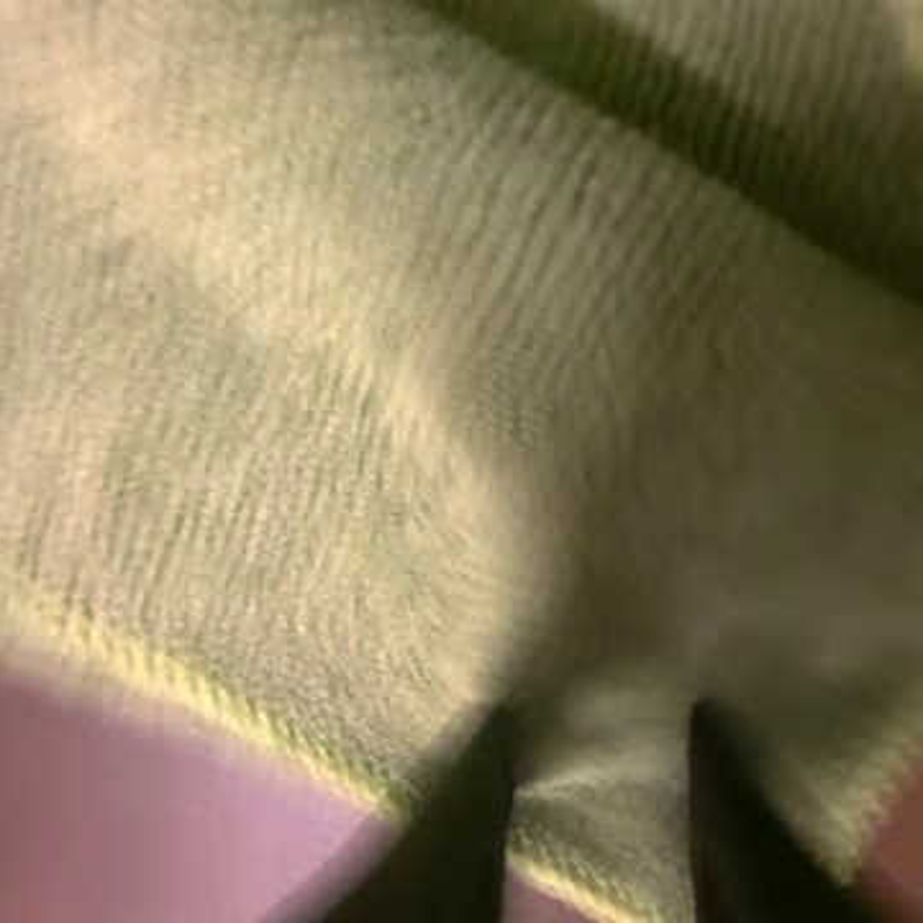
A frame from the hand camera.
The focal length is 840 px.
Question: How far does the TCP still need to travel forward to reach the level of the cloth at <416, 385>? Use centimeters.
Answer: Approximately 2 cm.

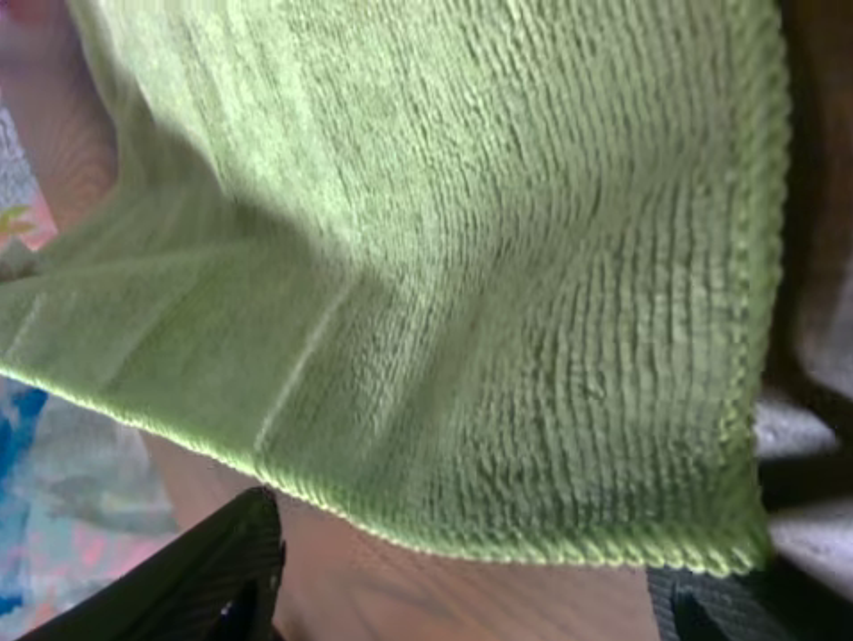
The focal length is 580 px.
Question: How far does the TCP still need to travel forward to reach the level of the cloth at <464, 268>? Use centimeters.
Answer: Approximately 3 cm.

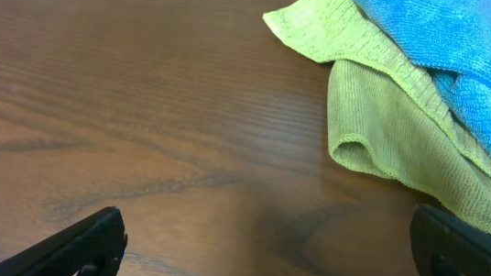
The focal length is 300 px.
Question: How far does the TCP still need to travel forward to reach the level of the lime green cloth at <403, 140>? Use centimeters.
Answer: Approximately 10 cm.

